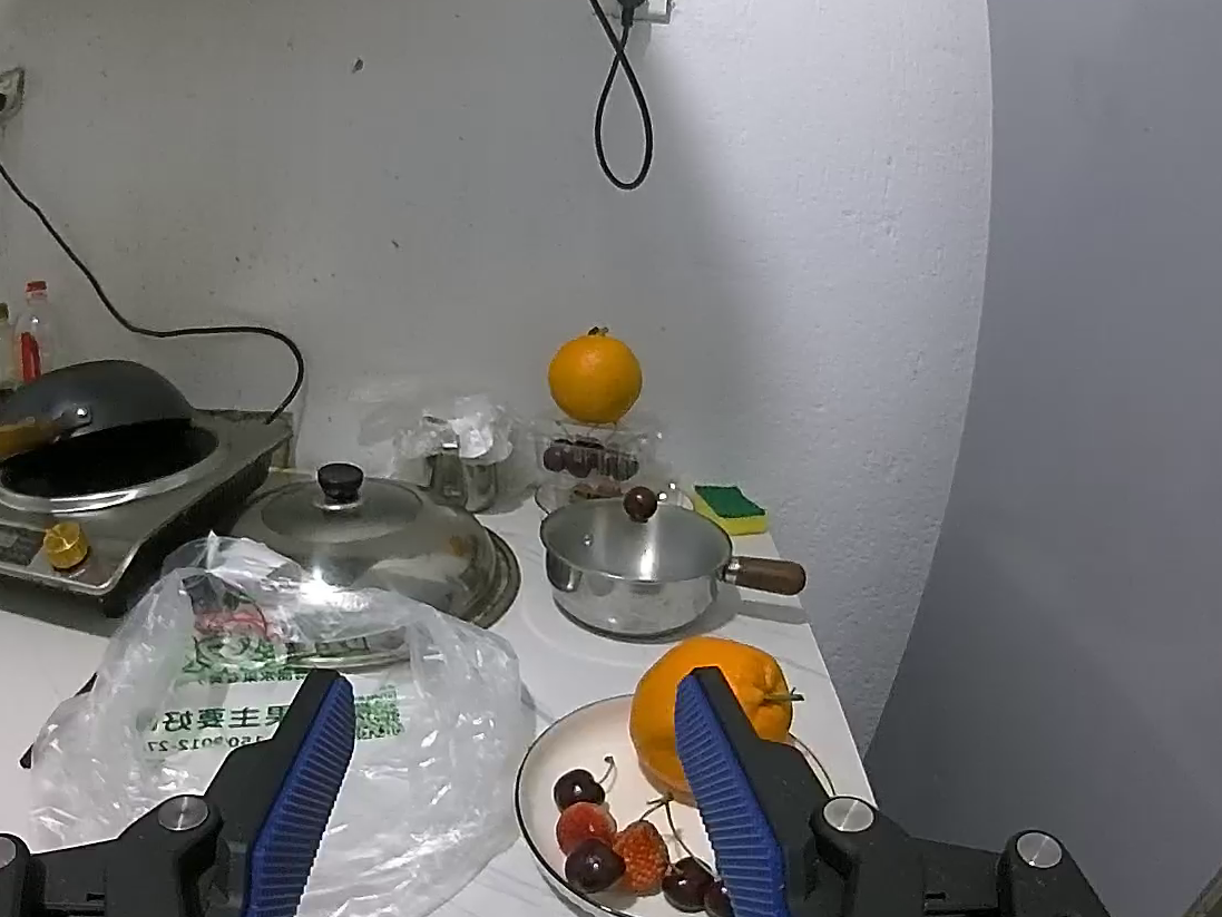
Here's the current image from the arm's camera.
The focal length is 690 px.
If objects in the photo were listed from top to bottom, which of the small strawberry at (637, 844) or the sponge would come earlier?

The sponge

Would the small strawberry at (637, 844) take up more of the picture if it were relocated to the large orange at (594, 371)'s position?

No

